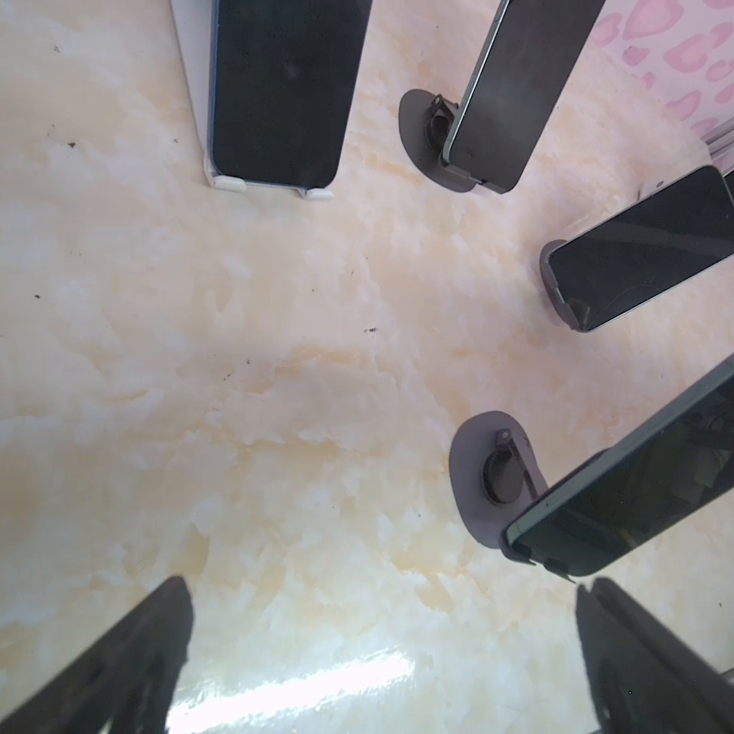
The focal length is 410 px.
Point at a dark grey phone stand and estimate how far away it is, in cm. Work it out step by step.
Pixel: (426, 111)
Opposite edges: (421, 89), (444, 187)
Size in the image = sqrt((444 - 421)^2 + (187 - 89)^2) = 101 px
Physical size ≈ 8.2 cm
Distance from the camera = focal length * physical size / size in the image = 410 * 8.2 / 101 = 33.3 cm
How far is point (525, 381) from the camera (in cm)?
32.0
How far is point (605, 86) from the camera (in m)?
0.55
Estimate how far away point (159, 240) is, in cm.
20.3
